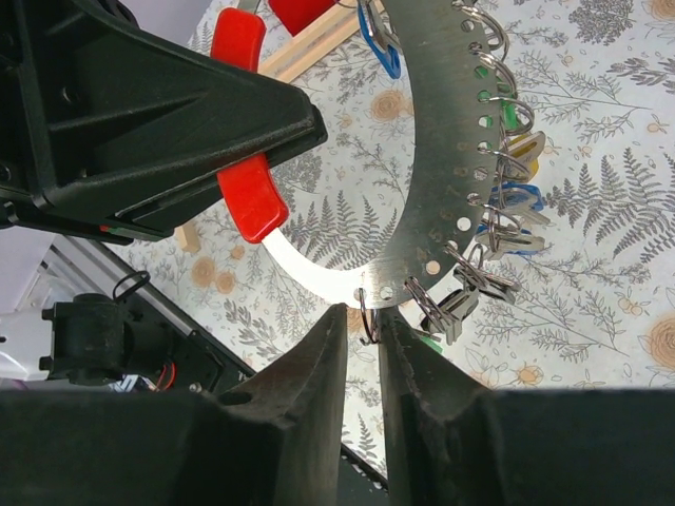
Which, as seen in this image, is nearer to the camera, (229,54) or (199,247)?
(229,54)

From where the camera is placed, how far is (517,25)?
0.47 m

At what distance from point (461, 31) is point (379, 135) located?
384 mm

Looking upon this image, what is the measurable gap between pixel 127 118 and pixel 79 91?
24mm

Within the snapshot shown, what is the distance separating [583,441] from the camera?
0.100 feet

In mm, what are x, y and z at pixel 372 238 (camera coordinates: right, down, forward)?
(38, -15, 488)

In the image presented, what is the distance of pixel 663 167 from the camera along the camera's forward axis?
376mm

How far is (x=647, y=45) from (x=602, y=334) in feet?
0.89

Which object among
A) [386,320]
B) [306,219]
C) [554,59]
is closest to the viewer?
[386,320]

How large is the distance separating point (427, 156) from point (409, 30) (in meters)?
0.04

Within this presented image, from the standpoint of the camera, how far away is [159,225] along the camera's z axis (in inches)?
7.14

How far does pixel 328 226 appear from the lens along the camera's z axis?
51.7cm

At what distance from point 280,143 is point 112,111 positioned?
0.05 meters

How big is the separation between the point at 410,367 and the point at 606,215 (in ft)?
1.24

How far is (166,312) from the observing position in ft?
1.94

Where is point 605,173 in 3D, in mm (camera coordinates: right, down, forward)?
(242, -72, 396)

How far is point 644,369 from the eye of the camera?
349 mm

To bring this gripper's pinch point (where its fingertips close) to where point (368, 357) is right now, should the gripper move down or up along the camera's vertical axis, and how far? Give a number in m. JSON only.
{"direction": "down", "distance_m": 0.086}

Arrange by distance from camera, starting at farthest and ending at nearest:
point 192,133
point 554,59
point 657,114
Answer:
1. point 554,59
2. point 657,114
3. point 192,133

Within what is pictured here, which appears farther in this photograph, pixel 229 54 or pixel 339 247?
pixel 339 247

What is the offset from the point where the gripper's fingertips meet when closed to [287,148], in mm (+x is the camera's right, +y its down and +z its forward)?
(-25, -55, 5)

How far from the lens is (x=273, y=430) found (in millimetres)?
45

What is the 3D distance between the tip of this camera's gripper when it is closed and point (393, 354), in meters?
0.05

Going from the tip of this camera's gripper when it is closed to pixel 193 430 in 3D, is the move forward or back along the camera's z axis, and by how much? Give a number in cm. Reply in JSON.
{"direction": "back", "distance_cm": 11.6}

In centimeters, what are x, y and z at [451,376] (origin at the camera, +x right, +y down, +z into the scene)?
(2.2, 2.3, 8.4)

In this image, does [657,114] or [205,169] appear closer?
[205,169]

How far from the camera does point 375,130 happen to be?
1.702 ft
